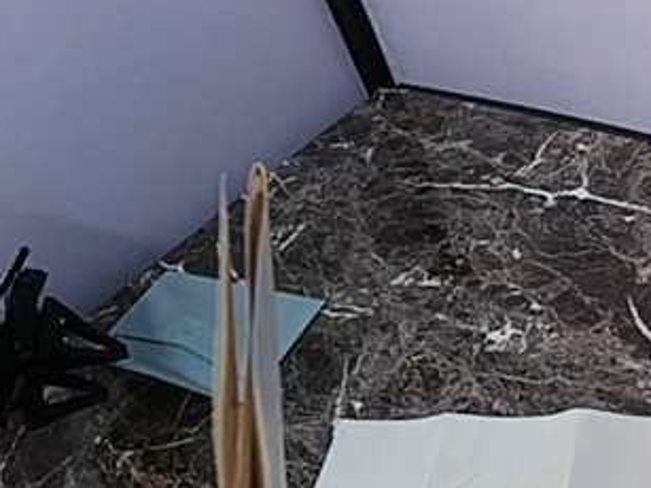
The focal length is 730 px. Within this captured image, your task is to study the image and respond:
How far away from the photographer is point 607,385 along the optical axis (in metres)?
0.432

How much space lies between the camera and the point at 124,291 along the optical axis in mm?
745

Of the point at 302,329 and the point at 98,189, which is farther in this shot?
the point at 98,189

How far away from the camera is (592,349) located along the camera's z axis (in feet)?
1.503

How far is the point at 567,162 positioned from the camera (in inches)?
24.47

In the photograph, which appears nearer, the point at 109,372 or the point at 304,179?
the point at 109,372

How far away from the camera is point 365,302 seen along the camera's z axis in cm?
58.5

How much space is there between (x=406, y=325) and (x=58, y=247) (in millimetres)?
402

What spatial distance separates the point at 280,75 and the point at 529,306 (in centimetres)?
46.6

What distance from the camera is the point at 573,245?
0.541m

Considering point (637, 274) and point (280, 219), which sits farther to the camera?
point (280, 219)

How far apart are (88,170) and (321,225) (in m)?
0.258

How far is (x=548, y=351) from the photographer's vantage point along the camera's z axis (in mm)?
473

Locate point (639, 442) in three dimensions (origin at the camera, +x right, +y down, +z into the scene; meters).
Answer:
(0.185, 0.114, 0.388)

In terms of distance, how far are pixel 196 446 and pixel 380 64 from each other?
0.560 m

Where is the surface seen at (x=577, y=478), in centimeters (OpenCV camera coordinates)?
(14.7, 13.3, 38.8)

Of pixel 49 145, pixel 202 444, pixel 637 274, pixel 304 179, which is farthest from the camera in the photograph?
pixel 304 179

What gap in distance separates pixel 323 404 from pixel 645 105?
1.281ft

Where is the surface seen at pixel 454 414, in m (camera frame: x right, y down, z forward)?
(0.085, 0.110, 0.459)

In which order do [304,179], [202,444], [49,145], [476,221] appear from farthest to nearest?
1. [304,179]
2. [49,145]
3. [476,221]
4. [202,444]

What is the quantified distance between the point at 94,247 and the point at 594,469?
1.874ft

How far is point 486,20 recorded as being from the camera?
710mm

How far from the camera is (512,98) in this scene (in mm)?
757
